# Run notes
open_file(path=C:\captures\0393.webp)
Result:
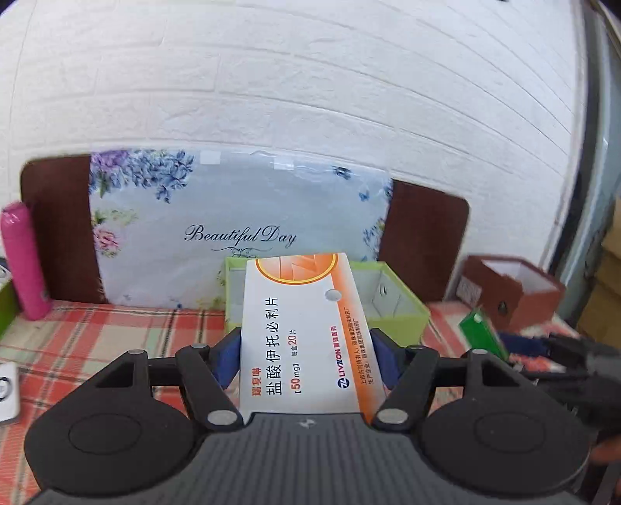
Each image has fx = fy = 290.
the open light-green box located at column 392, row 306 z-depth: 472 millimetres
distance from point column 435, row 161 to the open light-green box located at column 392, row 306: 283 millimetres
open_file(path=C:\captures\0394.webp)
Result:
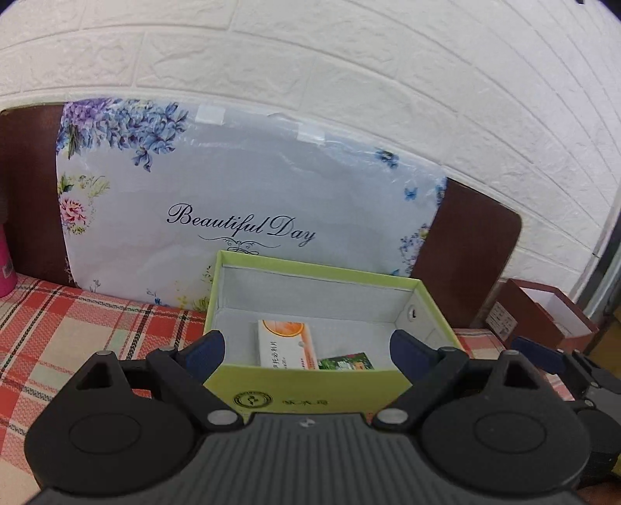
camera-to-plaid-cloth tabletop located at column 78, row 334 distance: 255 millimetres
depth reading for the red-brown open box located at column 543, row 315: 373 millimetres
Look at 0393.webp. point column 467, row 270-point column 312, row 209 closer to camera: Point column 312, row 209
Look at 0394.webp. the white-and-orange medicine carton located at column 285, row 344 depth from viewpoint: 326 millimetres
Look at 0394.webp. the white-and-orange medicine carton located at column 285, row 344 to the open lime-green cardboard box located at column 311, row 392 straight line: 92 millimetres
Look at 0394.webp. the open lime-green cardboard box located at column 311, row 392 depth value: 242 millimetres
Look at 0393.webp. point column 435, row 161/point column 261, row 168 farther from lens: Point column 435, row 161
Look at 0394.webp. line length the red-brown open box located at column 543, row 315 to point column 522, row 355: 457 millimetres
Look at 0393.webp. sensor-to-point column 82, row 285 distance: 386 millimetres
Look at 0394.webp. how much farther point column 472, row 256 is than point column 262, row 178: 108 millimetres
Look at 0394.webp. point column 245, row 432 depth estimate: 52 millimetres
